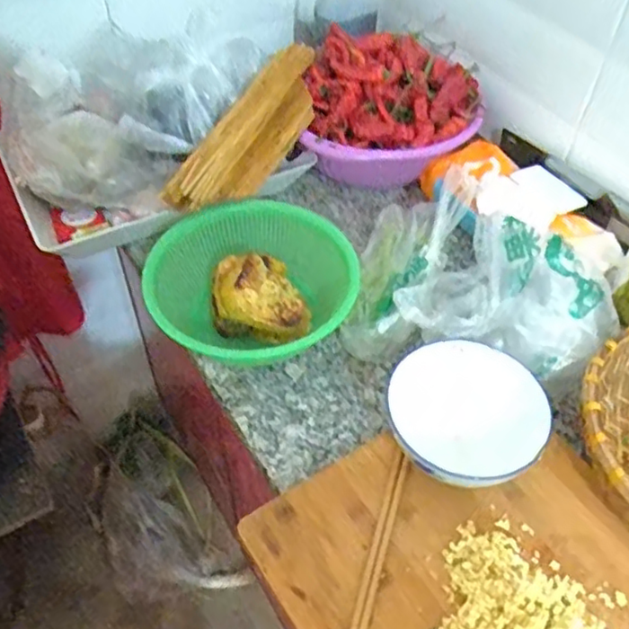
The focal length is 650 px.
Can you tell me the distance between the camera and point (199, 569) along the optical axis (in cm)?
122.7

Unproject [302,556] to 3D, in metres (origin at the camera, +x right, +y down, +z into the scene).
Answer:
(-0.011, 0.214, 0.571)

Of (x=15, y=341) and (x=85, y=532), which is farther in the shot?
(x=85, y=532)

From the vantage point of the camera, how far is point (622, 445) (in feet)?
2.125

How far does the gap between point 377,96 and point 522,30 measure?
0.713 ft

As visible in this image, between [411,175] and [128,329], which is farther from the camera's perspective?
[128,329]

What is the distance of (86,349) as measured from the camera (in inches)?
51.27

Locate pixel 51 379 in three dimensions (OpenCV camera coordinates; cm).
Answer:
(-48.0, 11.9, 117.8)

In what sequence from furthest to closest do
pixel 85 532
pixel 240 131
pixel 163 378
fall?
pixel 163 378
pixel 85 532
pixel 240 131

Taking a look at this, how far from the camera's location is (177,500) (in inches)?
51.55

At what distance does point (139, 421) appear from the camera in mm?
1422

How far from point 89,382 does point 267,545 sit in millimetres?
892

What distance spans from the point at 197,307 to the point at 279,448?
252 mm

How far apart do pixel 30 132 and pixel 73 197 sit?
0.302 ft

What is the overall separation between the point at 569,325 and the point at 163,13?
71.1 centimetres

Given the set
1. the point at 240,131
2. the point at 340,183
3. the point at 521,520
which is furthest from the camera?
the point at 340,183

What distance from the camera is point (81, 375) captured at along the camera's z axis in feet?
4.384

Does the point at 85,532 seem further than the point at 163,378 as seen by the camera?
No

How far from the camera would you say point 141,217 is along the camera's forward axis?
2.617 ft

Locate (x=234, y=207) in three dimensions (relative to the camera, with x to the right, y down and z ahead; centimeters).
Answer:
(-9.7, -12.9, 77.8)

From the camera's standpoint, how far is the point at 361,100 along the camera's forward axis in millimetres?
862

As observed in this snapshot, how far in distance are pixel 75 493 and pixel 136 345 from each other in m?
0.310

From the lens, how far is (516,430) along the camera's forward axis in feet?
2.047
